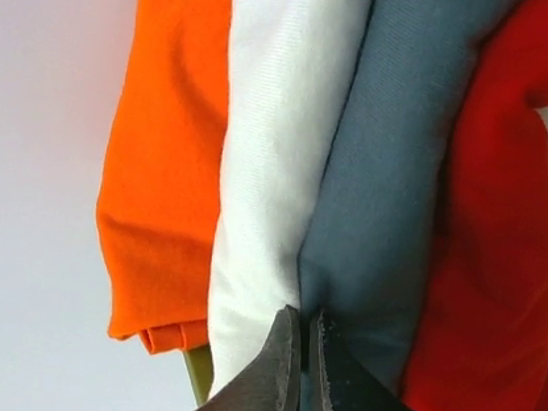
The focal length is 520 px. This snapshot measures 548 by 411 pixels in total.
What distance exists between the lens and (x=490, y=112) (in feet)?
0.40

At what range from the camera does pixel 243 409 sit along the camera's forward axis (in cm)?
7.9

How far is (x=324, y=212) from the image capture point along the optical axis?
0.13 meters

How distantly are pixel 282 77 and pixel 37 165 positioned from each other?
0.18 m

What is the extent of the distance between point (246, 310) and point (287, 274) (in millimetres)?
18

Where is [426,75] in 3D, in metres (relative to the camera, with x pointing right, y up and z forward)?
(0.034, 0.029, 0.114)

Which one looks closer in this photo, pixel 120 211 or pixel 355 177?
pixel 355 177

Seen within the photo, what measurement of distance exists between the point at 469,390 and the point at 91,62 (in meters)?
0.21

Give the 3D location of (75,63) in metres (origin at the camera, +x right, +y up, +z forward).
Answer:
(-0.088, 0.062, 0.242)

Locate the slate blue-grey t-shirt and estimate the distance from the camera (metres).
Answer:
(423,131), 0.117 metres

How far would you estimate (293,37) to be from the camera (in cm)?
12.1

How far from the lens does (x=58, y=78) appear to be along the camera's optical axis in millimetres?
242

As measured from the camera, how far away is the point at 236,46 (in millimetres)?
139

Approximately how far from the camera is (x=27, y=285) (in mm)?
297

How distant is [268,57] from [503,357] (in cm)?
10.1

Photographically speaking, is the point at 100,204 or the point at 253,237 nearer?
the point at 253,237

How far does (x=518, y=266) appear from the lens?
0.13m

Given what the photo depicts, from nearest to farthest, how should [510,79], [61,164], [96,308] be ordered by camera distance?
1. [510,79]
2. [61,164]
3. [96,308]
